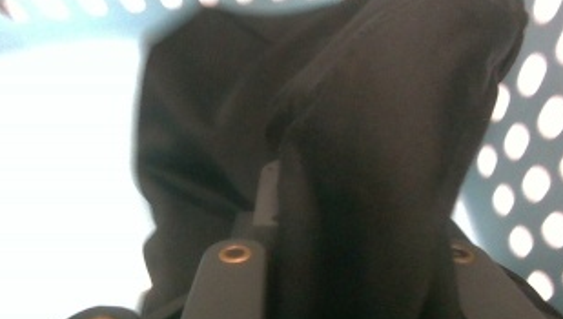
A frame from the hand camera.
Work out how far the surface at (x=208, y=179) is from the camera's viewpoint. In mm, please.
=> 131 mm
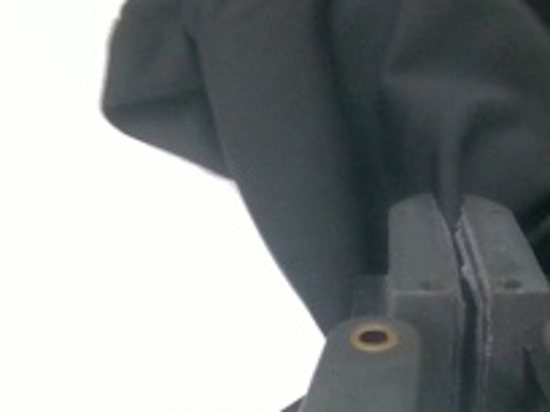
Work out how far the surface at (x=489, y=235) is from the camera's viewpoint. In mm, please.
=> 88 mm
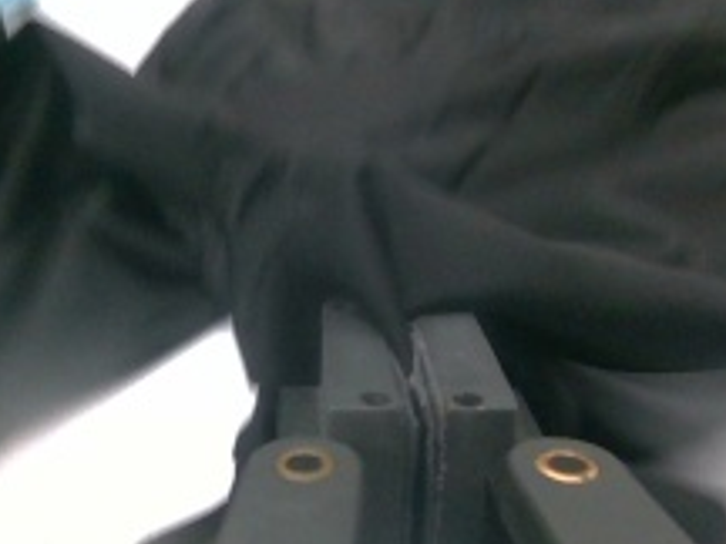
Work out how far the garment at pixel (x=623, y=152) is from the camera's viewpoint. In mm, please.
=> 216 mm
